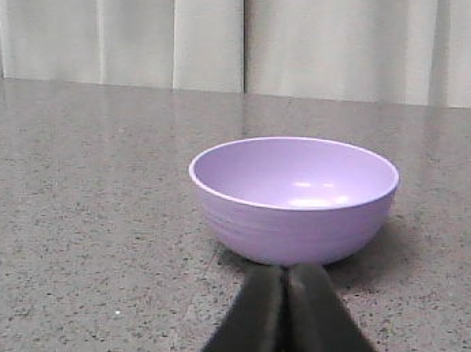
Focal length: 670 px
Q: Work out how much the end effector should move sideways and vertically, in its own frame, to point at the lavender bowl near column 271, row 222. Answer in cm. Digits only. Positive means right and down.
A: (-0.6, 10.0)
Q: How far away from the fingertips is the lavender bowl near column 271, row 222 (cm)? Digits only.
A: 24.9
